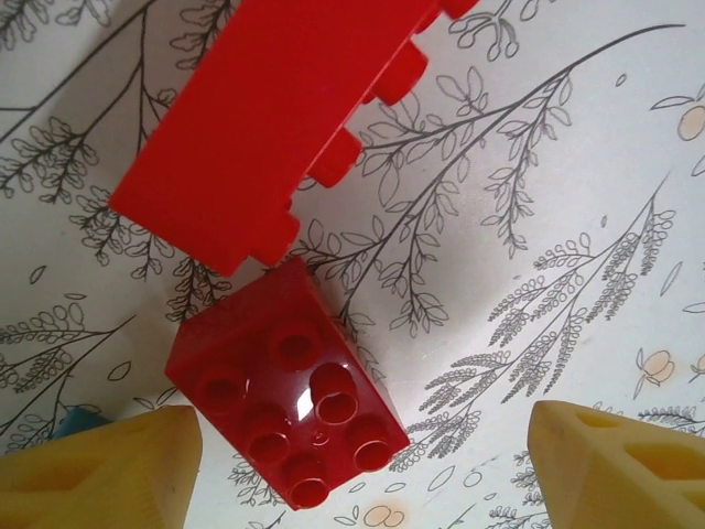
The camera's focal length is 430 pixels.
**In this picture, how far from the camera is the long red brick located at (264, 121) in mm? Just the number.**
57

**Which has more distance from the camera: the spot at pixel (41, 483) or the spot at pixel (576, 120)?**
spot at pixel (576, 120)

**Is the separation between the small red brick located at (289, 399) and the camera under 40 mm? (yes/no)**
No.

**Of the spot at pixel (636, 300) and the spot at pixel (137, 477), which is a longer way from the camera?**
spot at pixel (636, 300)

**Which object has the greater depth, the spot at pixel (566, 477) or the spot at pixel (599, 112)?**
spot at pixel (599, 112)

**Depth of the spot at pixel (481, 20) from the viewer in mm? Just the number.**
88

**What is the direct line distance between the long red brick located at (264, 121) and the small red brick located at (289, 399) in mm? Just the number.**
55

